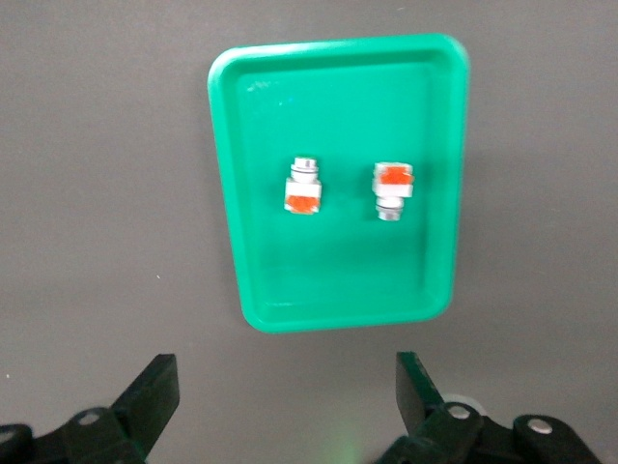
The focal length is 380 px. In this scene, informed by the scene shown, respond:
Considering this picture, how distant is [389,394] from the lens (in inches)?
22.17

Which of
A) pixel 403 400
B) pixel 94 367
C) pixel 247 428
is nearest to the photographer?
pixel 403 400

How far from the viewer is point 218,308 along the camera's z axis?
0.50 meters

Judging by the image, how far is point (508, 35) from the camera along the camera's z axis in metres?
0.39

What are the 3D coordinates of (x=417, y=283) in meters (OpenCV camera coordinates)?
(0.139, 0.063, 0.494)

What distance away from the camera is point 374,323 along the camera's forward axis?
19.01 inches

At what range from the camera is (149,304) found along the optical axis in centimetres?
49.0

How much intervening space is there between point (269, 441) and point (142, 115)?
50.5 cm

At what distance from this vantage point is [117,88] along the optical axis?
1.294ft

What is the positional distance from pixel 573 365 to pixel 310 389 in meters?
0.40

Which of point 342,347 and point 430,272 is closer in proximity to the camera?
point 430,272

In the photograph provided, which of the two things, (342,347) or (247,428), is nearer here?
(342,347)

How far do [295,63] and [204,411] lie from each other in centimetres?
49.8

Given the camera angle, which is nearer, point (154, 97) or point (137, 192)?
point (154, 97)

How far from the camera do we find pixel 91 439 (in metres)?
0.10

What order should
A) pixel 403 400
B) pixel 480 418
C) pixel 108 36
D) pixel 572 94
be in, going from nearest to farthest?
pixel 480 418 < pixel 403 400 < pixel 108 36 < pixel 572 94

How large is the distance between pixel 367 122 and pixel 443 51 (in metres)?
0.10

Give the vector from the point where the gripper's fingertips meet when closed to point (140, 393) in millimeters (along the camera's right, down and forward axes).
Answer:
(-45, -12, -45)

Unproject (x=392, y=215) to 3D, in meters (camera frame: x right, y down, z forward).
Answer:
(0.093, -0.024, 0.430)

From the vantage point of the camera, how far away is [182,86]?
0.40 meters

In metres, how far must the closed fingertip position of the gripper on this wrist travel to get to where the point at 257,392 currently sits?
0.43

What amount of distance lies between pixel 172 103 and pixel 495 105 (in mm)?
358

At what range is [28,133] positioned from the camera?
0.41 m

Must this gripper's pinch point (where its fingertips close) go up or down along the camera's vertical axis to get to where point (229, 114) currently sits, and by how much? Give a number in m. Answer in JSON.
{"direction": "up", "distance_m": 0.189}

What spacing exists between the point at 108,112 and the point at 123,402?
0.38m

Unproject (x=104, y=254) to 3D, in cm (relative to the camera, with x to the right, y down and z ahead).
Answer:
(-25.7, 2.3, 46.2)

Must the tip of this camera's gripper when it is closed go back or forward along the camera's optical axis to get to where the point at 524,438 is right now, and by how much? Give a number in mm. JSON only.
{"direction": "back", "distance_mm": 71}
